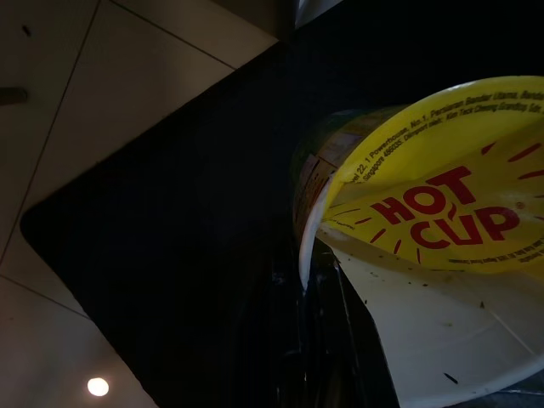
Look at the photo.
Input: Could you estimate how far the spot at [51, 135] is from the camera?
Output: Around 0.634 m
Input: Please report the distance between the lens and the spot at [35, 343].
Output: Around 0.777 m
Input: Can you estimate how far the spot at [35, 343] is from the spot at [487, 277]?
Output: Around 0.940 m
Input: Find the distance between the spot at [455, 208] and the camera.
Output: Around 0.124 m
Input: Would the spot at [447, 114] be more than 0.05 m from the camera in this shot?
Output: Yes
